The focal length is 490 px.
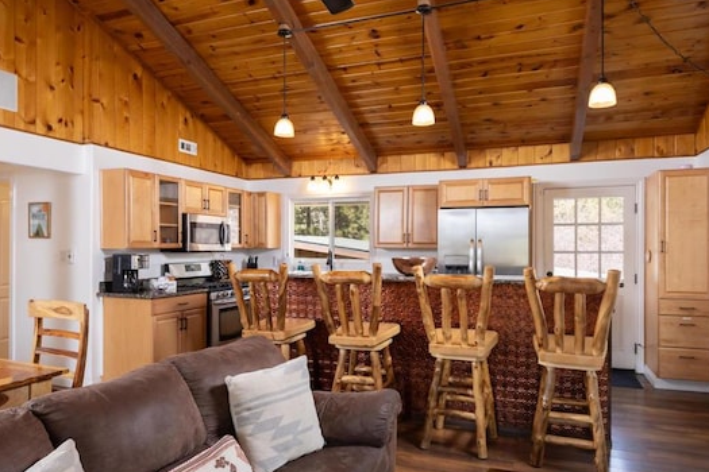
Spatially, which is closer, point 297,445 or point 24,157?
point 297,445

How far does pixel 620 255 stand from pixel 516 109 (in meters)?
1.92

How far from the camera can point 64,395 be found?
1.56m

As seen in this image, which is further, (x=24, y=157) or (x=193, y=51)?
(x=193, y=51)

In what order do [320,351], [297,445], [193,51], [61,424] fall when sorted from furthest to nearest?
1. [193,51]
2. [320,351]
3. [297,445]
4. [61,424]

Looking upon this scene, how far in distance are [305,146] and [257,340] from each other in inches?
161

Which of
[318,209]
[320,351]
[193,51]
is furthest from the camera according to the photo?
[318,209]

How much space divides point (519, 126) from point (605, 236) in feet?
4.97

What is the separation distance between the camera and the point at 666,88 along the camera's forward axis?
14.4ft

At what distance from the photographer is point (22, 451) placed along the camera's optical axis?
4.30ft

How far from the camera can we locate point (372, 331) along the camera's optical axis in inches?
124

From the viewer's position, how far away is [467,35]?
13.5 ft

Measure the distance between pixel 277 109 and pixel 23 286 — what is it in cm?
315

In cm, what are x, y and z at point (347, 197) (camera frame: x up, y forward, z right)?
(50, 636, -9)

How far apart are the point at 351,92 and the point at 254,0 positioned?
1.34 m

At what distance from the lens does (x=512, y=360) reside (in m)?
3.31

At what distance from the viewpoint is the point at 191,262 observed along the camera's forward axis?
5710 mm

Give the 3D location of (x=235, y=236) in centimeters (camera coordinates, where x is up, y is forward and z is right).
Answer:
(-1, 614, -150)

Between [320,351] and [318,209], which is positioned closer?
[320,351]

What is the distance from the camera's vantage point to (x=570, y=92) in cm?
458

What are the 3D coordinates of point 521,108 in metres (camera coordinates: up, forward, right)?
(1.29, 4.90, 1.70)

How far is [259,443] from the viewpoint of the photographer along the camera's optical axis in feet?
6.34

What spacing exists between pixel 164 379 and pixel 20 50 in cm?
354
